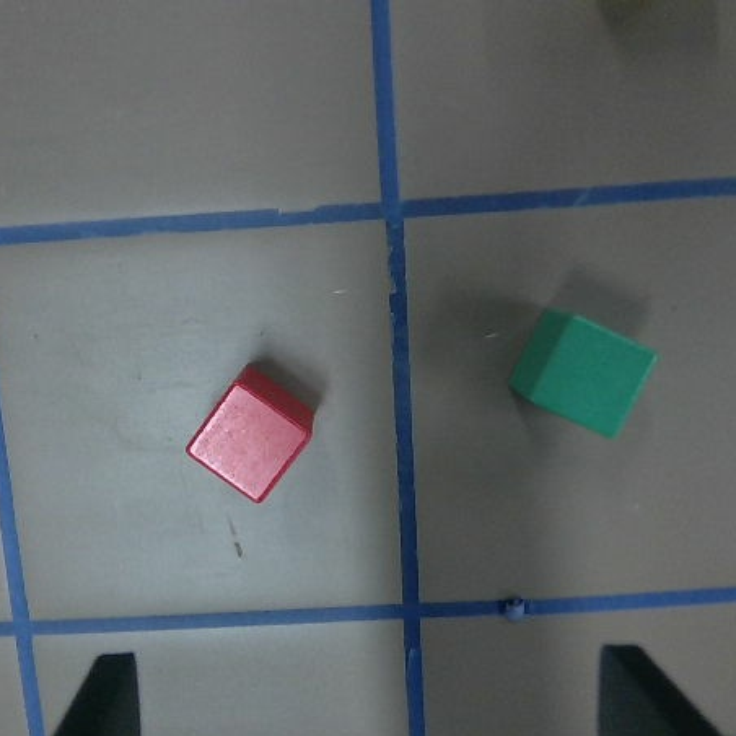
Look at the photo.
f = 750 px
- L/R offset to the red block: Left by 4 cm
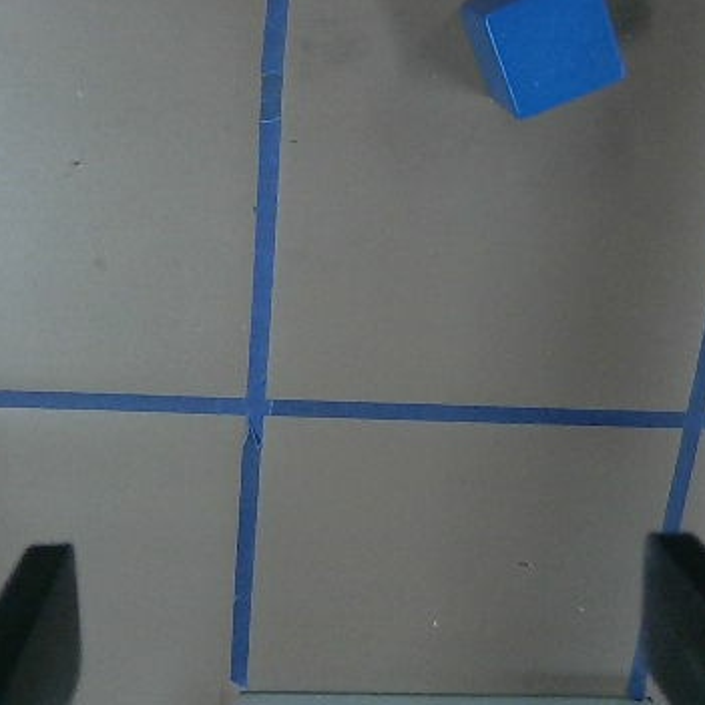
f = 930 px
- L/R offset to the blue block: Right by 9 cm
